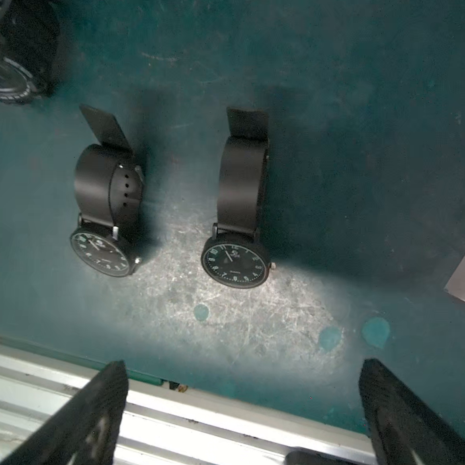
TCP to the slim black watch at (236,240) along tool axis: 7 cm
